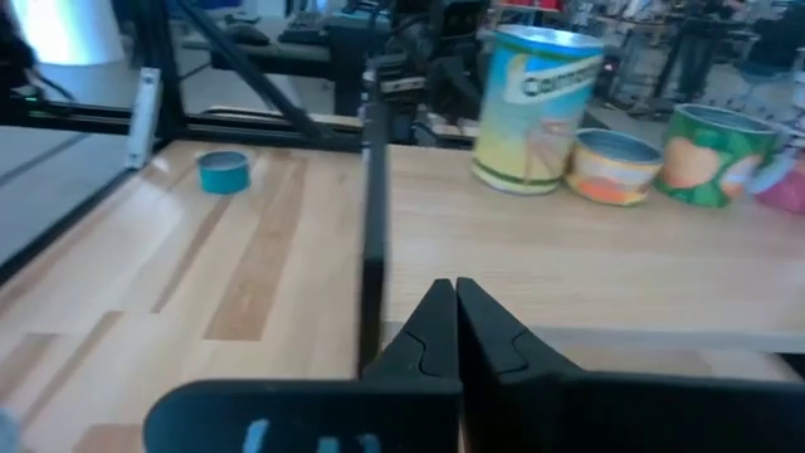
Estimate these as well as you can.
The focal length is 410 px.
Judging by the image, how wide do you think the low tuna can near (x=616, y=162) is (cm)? About 5.9 cm across.
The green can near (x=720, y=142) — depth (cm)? Somewhere near 29.5 cm.
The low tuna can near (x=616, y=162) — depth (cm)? Approximately 28.9 cm.
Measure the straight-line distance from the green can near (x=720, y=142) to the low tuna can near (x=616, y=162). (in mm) Roughly 82 mm in a straight line.
